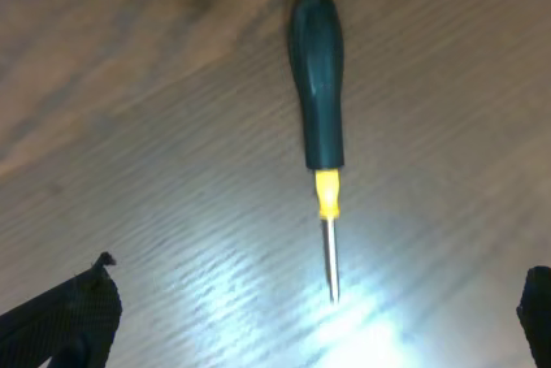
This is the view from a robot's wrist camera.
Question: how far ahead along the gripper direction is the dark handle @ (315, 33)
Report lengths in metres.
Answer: 0.107m

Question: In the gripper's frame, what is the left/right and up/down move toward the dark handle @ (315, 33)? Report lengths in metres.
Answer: 0.001m to the left; 0.042m up

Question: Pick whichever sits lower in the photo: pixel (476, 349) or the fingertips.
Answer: pixel (476, 349)

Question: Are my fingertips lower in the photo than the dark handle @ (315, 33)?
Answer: yes

